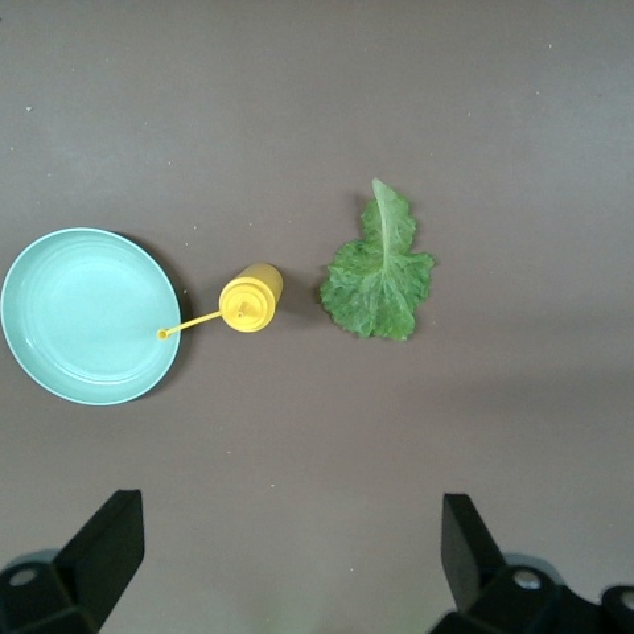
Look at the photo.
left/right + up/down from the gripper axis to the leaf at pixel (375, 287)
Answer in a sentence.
Move 6 cm to the right and 5 cm up.

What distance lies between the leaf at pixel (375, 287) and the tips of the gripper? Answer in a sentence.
The gap is 40 cm.

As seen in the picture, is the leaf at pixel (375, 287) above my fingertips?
Yes.

